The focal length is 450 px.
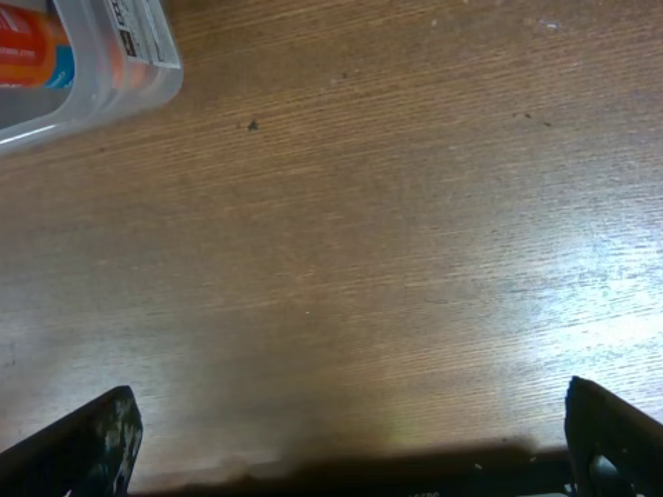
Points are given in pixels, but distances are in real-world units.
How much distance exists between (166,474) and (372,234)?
237 millimetres

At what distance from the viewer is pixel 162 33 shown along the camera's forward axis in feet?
0.70

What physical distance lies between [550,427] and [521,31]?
0.23 m

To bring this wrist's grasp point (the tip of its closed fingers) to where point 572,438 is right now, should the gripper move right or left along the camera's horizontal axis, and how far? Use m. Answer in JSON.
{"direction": "right", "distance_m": 0.050}

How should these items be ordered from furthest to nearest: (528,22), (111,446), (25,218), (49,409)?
(49,409)
(25,218)
(528,22)
(111,446)

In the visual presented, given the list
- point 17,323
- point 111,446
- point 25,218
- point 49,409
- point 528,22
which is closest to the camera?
point 111,446

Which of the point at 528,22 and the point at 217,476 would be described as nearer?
the point at 528,22

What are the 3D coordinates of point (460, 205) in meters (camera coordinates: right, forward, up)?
(0.070, 0.244, 0.024)

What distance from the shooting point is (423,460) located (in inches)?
11.83

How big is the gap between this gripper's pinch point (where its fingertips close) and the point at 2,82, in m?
0.15

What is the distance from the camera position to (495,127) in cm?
23.0

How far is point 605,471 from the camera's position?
8.2 centimetres

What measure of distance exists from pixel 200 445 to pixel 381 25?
29.1 cm

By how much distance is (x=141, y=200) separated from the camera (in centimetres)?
26.2

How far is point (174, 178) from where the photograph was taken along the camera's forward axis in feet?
0.84

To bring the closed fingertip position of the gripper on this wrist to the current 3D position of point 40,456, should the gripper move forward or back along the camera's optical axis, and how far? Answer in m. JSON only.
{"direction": "back", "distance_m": 0.028}

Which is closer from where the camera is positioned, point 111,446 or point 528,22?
point 111,446

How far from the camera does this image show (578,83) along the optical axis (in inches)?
8.65

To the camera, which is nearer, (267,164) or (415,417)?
(267,164)

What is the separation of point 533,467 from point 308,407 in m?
0.15

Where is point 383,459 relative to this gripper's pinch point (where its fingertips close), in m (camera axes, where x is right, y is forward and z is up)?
(0.035, 0.208, -0.108)

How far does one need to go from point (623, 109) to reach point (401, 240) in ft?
0.42

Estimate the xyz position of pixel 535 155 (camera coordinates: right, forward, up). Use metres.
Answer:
(0.106, 0.232, 0.049)

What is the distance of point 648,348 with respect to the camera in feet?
0.85

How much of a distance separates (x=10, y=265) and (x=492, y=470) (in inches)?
13.43

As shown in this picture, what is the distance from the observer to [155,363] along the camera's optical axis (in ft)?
0.97

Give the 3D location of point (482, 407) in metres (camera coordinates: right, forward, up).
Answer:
(0.096, 0.283, -0.101)
